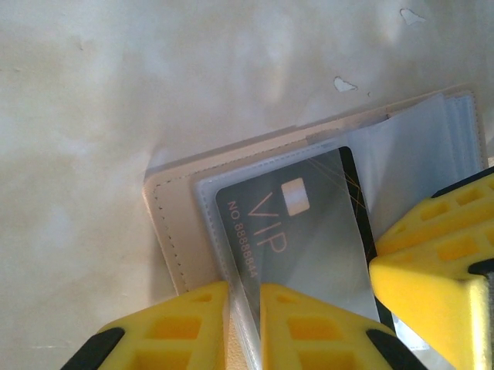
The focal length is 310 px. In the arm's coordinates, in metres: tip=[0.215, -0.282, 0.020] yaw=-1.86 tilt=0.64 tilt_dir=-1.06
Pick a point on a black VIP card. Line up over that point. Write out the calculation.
Black VIP card: pixel (301, 232)
Going straight down, the gripper lands at: (239, 294)
Offset right in the image ≈ 0.022 m
Offset up in the image ≈ 0.019 m
Image right, in the arm's axes = (cos(yaw), sin(yaw)) = (cos(-1.86), sin(-1.86)) = (-0.285, -0.958)
Image up, in the arm's axes = (-sin(yaw), cos(yaw)) = (0.958, -0.285)
Move = offset right * image right + offset up * image up = 0.022 * (-0.285, -0.958) + 0.019 * (0.958, -0.285) = (0.012, -0.026) m
Goal = tip + move = (0.215, -0.282) + (0.012, -0.026) = (0.227, -0.308) m
Length of the move = sqrt(0.012^2 + (-0.026)^2) = 0.029 m
Lined up before the move (within 0.02 m)? 0.029 >= 0.02, so no
